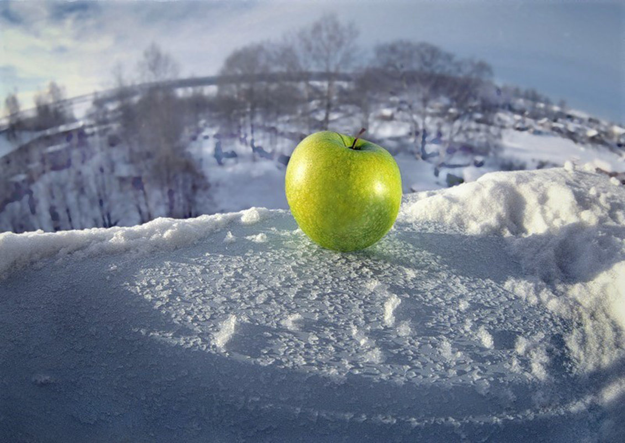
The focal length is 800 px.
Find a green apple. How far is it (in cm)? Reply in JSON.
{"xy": [342, 190], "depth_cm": 50.3}
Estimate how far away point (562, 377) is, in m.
0.430
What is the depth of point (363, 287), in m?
0.496
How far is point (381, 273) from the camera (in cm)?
51.3
